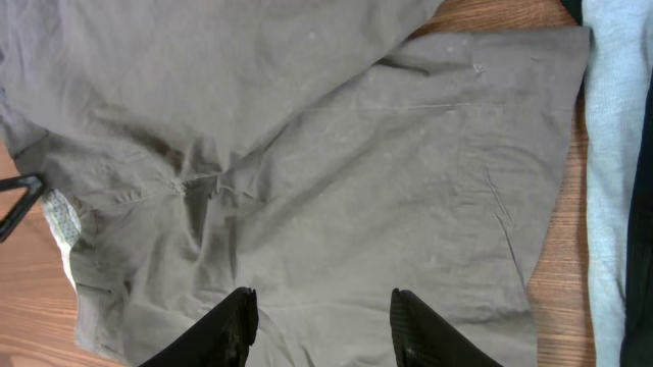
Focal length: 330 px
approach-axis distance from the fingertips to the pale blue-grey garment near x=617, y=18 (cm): 12.0
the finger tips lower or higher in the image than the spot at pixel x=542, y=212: lower
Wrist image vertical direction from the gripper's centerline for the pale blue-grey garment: up
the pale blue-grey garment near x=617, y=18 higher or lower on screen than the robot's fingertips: higher
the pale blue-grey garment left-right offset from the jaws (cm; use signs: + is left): -15.2
